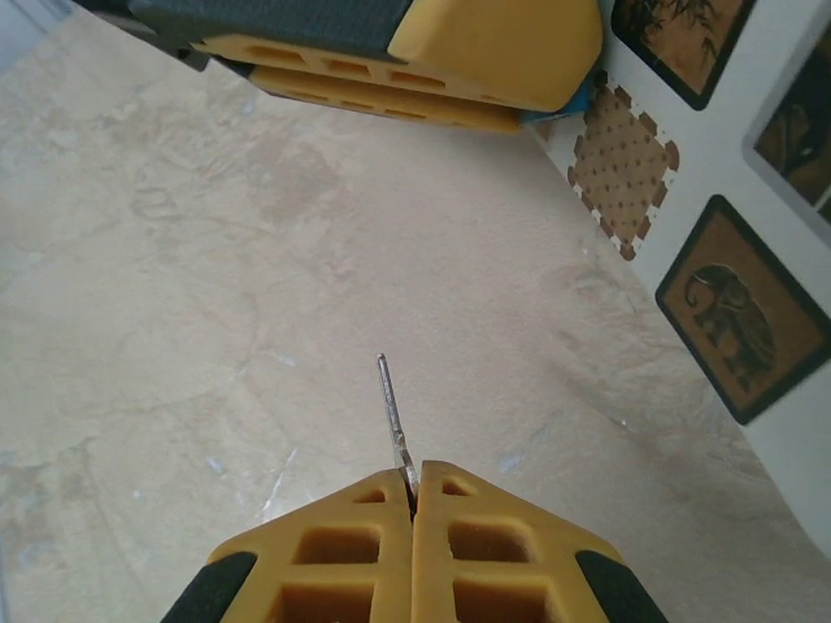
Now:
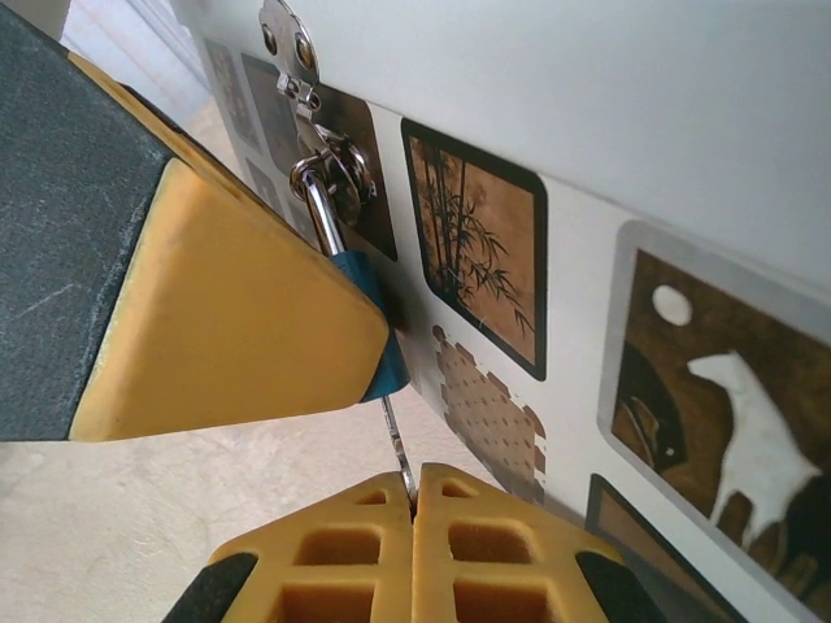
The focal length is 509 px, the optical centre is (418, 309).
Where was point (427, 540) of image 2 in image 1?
on the gripper
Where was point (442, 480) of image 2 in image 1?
on the gripper
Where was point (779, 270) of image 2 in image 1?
out of view
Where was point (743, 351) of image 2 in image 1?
out of view
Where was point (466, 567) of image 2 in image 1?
on the gripper
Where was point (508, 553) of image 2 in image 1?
on the gripper
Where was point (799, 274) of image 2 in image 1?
out of view
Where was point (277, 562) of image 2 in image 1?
on the gripper
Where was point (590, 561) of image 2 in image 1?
on the gripper
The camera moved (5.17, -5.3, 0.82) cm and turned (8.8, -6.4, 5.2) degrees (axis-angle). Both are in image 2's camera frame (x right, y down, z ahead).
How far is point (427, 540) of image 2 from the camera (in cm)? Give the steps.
Same point in image 1: it moves with the camera, so can't triangulate
Depth ≈ 6.7 cm
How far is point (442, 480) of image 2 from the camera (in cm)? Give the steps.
Same point in image 1: it moves with the camera, so can't triangulate
Depth ≈ 8.4 cm
